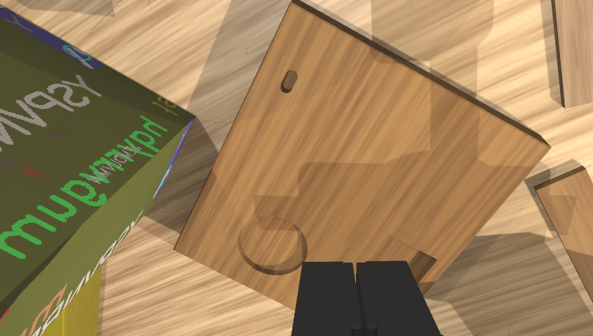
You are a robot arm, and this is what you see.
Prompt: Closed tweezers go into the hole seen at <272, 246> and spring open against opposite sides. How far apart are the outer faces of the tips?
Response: 28 millimetres

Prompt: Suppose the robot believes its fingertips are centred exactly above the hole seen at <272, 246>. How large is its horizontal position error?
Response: 46 millimetres

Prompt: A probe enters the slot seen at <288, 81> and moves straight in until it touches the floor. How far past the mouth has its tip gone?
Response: 5 millimetres

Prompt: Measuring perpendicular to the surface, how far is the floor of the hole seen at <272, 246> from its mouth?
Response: 3 millimetres

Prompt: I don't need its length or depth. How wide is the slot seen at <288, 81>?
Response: 4 millimetres

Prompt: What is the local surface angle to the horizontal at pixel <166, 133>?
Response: 90°

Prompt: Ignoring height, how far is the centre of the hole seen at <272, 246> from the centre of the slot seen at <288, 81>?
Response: 66 millimetres

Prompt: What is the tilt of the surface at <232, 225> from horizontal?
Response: 0°

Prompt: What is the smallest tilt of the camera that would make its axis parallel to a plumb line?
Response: 26°

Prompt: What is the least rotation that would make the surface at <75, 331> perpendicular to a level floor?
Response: 0°

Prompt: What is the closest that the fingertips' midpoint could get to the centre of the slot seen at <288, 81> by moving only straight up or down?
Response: 42 millimetres

